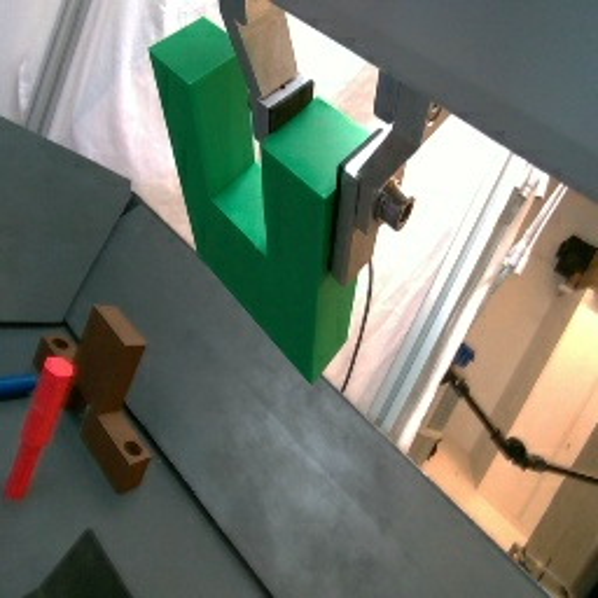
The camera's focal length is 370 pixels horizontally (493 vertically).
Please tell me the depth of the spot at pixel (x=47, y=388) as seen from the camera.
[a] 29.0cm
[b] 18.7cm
a
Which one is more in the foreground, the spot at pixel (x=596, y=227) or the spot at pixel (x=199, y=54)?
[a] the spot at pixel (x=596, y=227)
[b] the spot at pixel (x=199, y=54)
b
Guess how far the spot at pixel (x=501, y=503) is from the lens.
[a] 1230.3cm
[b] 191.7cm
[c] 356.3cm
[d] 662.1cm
c
